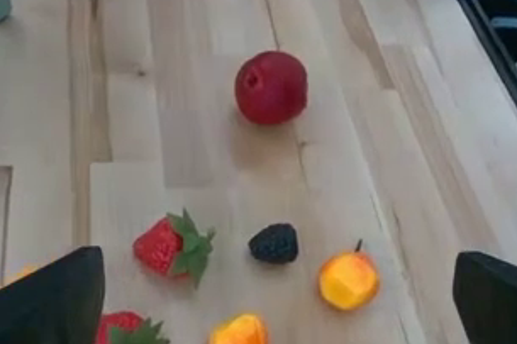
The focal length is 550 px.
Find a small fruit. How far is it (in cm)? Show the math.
Pixel: (172, 248)
Edge pixels: (143, 234), (208, 253)
Span in pixels = sqrt((208 - 143)^2 + (253 - 234)^2) = 68 px
Real span: about 3.5 cm
Depth = focal length * real span / span in pixels = 550 * 3.5 / 68 = 28.3 cm
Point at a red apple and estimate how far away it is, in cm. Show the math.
Pixel: (270, 80)
Edge pixels: (270, 51), (270, 124)
Span in pixels = 124 - 51 = 73 px
Real span: about 4.5 cm
Depth = focal length * real span / span in pixels = 550 * 4.5 / 73 = 33.9 cm
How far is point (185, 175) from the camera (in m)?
0.333
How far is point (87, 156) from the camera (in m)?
0.329
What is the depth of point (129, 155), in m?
0.335
